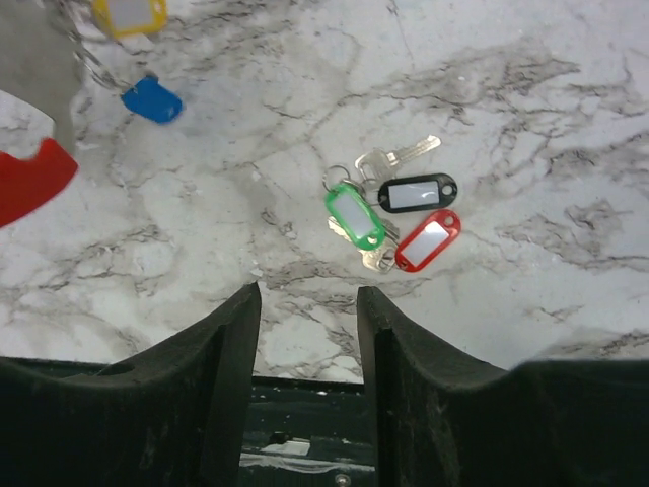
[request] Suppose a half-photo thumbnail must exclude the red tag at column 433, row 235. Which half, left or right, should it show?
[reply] Left
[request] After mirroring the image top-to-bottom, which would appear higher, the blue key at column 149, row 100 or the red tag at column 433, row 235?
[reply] The red tag
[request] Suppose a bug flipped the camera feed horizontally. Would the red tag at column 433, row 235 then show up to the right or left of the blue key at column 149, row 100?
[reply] Left
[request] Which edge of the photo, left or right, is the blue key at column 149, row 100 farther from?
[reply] Right
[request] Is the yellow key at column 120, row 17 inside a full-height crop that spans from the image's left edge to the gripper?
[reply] Yes
